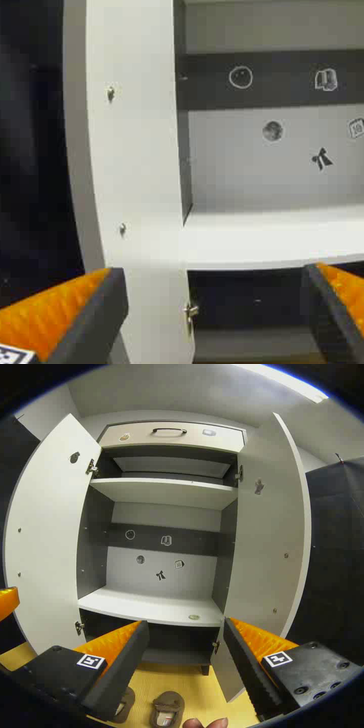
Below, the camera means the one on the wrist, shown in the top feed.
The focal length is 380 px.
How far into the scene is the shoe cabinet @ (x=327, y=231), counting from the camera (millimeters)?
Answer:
About 520 mm from the camera.
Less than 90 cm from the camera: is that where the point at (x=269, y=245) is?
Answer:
Yes.
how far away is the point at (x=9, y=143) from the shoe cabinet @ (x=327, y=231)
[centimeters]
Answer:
78.7 cm
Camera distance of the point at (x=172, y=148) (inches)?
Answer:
That's 16.6 in.
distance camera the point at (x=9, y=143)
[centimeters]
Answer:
Estimated at 90.5 cm.
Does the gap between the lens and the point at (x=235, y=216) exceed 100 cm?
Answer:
No.
